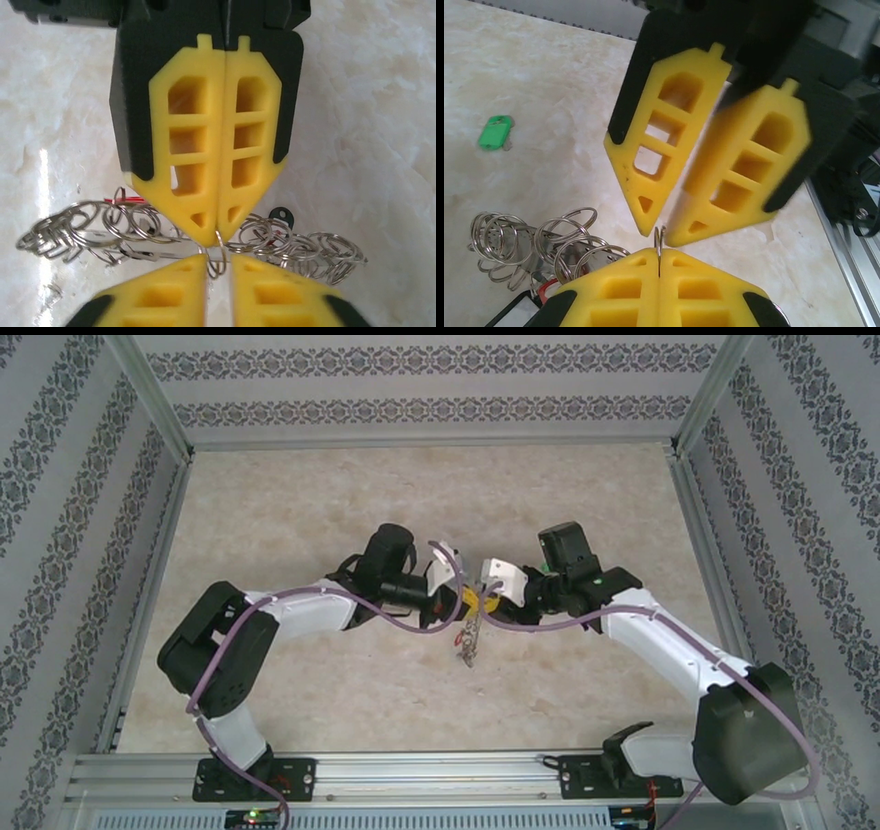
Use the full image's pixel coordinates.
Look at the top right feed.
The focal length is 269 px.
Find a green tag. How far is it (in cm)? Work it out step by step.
Location: (495, 132)
Endpoints: (484, 127), (507, 138)
Size in the image = √((507 − 484)² + (138 − 127)²) = 25 px
Actual size ≈ 2.7 cm
Distance = focal length × actual size ÷ size in the image = 269 × 2.7 ÷ 25 = 29.1 cm
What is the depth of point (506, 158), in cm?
26.1
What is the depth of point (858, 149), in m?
0.315
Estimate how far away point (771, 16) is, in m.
0.074
